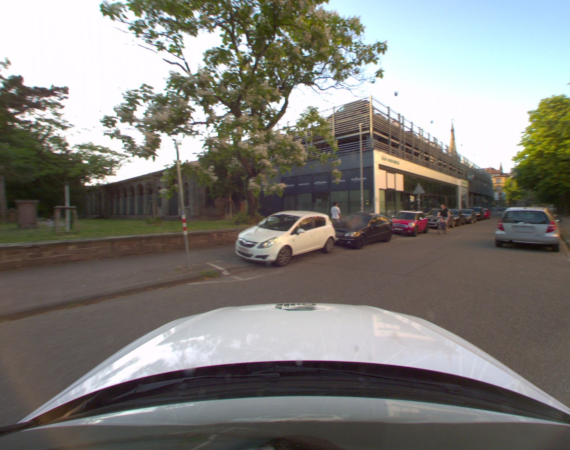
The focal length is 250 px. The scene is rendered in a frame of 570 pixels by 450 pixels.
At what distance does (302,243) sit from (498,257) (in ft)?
20.0

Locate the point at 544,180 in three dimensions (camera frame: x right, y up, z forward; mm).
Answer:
(35051, 5936, 32525)

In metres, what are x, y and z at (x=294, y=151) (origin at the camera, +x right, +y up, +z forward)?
(0.34, 2.44, 8.23)

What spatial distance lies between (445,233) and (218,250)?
1403cm

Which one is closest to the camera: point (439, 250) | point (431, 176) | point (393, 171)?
point (439, 250)

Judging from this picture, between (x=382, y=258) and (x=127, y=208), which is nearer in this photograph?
(x=382, y=258)

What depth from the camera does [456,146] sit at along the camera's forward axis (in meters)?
35.6

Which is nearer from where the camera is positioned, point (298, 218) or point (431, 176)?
point (298, 218)

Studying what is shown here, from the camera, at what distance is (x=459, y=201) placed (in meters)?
36.3

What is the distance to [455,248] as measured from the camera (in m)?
9.53

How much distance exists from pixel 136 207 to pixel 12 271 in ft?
104

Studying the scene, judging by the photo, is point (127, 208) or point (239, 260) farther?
point (127, 208)

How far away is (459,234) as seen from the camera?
14.5m

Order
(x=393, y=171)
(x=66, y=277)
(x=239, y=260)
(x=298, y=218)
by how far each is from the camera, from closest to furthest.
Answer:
(x=66, y=277) → (x=239, y=260) → (x=298, y=218) → (x=393, y=171)

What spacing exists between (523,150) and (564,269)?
48.7 metres

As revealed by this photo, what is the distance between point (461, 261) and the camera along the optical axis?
7297 millimetres

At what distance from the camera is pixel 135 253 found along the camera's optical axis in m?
8.23

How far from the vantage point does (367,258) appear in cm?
798

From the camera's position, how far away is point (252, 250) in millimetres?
7181

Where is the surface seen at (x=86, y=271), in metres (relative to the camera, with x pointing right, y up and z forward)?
(-4.79, -1.09, 6.34)

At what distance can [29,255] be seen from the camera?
21.8ft

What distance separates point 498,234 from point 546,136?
38.0 m

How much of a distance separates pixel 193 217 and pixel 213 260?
18.3m
